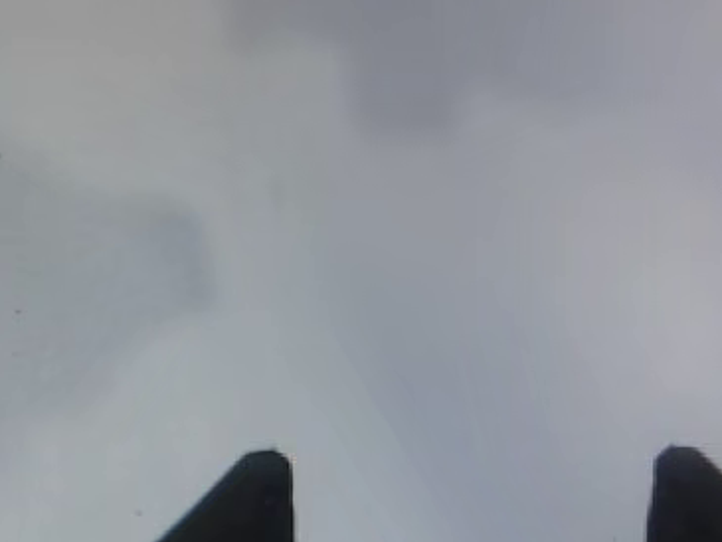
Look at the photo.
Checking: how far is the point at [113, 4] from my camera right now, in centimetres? roughly 23.2 centimetres
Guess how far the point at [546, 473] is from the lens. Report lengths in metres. roughly 0.248 metres
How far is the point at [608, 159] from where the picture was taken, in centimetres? roughly 24.1 centimetres
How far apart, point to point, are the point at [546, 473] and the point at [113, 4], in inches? roughly 6.1 inches
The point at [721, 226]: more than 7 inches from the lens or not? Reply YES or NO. YES
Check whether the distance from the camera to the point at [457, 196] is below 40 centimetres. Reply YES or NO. YES
